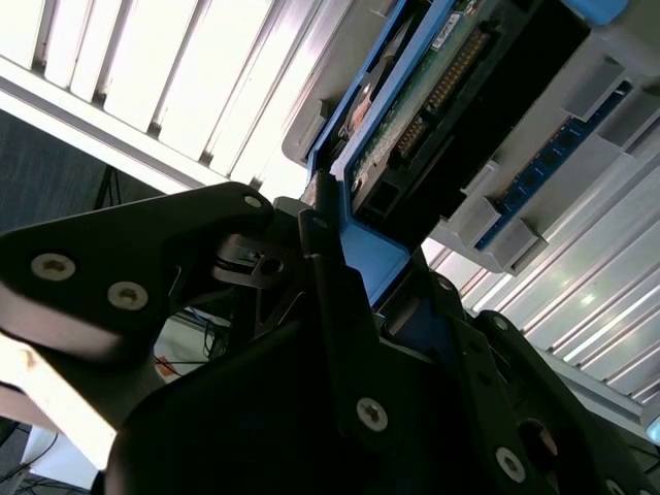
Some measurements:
Depth to the surface at (471, 401), please. [inches] Answer in JSON.
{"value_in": 3.0}

Out of the surface at (366, 18) and the surface at (490, 419), which is closer in? Answer in JSON.
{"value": "surface at (490, 419)"}

Which sits in front relative to the camera, the surface at (621, 343) or the surface at (520, 157)? Answer in JSON.
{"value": "surface at (520, 157)"}

Find out if the surface at (318, 33) is farther than 5 inches from the camera
Answer in JSON.
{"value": true}

I want to know how far the surface at (139, 357) is from the camera. [inches] Answer in JSON.
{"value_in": 2.7}

